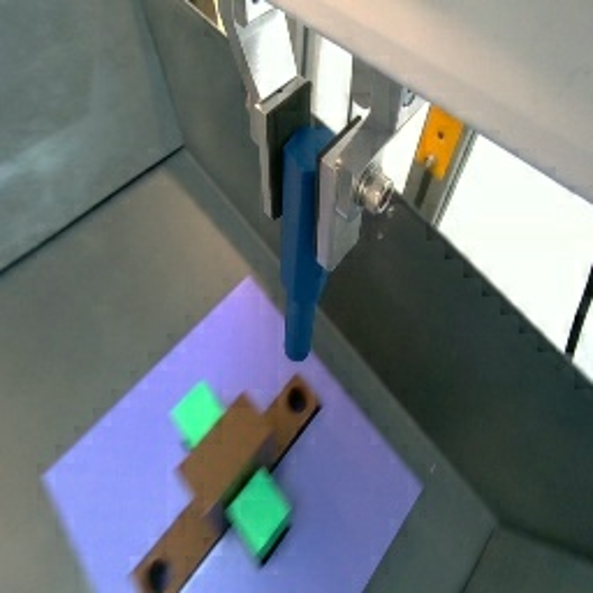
Would the point at column 517, row 506 be farther from the viewpoint than the point at column 205, row 151? Write 1 for yes and 0 for no.
0

Along the viewing direction, how far away is the point at column 242, row 441? (in mm)
241 millimetres

The point at column 225, row 116 is less than 840 millimetres from camera, true? Write 1 for yes and 0 for no.
1

Which is closest to the camera between the point at column 93, row 371 and the point at column 79, row 471?
the point at column 79, row 471

What's the camera depth reading for the point at column 89, row 26? (in mm)
472 millimetres

